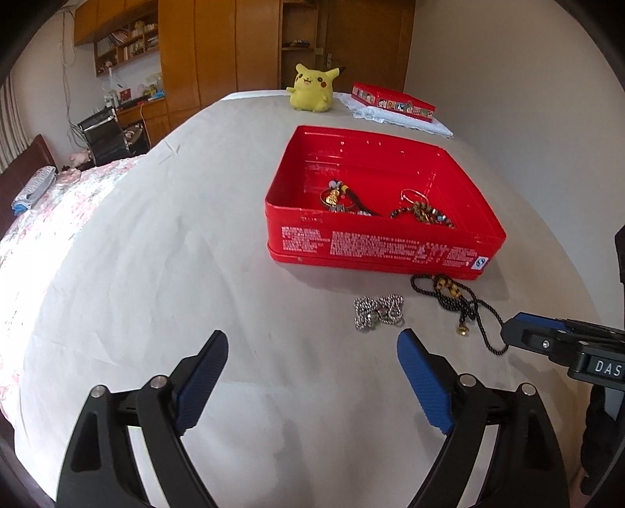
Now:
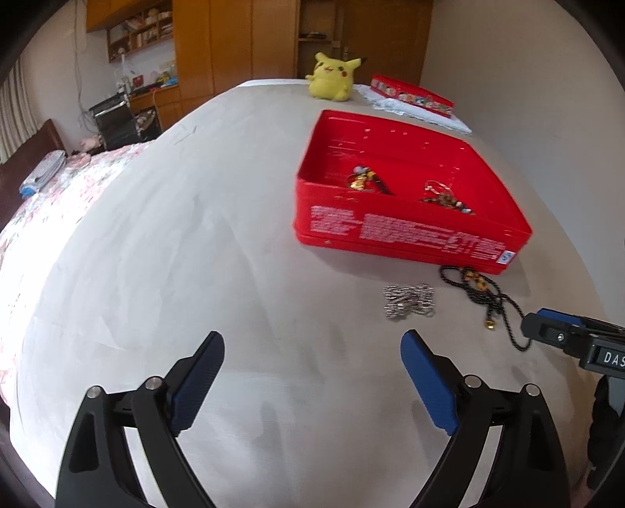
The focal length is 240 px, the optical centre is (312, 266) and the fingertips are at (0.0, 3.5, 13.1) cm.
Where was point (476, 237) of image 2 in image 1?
[445, 246]
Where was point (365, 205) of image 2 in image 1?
[330, 224]
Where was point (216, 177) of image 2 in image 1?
[198, 198]
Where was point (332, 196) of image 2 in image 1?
[299, 217]
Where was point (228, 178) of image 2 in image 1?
[209, 198]
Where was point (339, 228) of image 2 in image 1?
[309, 246]
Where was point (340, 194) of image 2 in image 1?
[306, 215]
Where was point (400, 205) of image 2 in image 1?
[364, 221]
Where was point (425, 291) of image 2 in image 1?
[394, 302]
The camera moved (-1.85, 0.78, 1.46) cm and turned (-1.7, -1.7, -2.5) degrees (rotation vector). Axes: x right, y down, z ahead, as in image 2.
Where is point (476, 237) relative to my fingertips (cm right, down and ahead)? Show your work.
Same point in image 1: (445, 246)
Lens distortion: too large to triangulate
Estimated depth ≈ 18.3 cm
Right of the camera ≈ 15.2 cm
Down from the camera ≈ -2.7 cm
From the fingertips = (right, down, depth) - fingertips = (15.2, -2.7, 18.3) - (0.0, 3.5, 13.1) = (15.2, -6.2, 5.2) cm
Between the fingers? no
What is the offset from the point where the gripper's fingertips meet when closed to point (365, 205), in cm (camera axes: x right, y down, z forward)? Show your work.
Same point in image 1: (330, 224)
Lens distortion: too large to triangulate
Estimated depth ≈ 18.0 cm
Right of the camera ≈ 4.1 cm
Down from the camera ≈ -4.8 cm
From the fingertips = (right, down, depth) - fingertips = (4.1, -4.8, 18.0) - (0.0, 3.5, 13.1) = (4.1, -8.3, 4.9) cm
Between the fingers? no
